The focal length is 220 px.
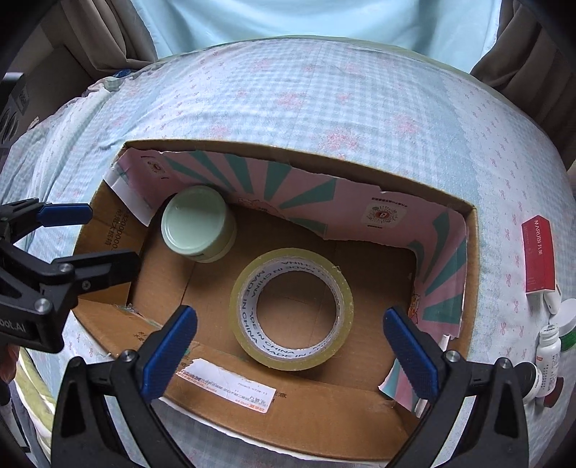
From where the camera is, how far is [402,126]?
0.783 ft

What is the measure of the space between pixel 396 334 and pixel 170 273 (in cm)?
21.6

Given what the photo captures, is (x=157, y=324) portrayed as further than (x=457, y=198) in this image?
Yes

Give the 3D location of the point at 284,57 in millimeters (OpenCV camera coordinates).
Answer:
(-6, -373, 320)

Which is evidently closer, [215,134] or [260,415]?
[260,415]

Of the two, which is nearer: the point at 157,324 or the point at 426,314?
the point at 426,314

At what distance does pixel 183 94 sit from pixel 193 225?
0.336 metres

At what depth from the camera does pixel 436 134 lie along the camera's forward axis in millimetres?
230

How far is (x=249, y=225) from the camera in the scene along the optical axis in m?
0.215

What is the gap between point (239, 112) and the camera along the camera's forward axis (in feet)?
0.912

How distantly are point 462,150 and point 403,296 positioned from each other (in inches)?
9.22

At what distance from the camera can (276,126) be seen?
0.259 m

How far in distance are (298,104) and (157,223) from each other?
0.246 m

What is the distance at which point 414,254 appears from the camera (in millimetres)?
188

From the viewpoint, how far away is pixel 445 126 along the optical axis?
23.3 centimetres

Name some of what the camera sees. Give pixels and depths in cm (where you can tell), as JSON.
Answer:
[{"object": "green jar", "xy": [197, 228], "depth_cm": 18.4}, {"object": "sheet", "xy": [324, 90], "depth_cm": 27.4}, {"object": "tape roll", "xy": [292, 310], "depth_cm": 19.0}, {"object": "red carton", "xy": [538, 260]}]

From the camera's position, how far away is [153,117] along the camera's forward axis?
1.041 ft

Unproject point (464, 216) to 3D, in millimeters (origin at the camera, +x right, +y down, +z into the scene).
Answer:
(115, -19, 109)
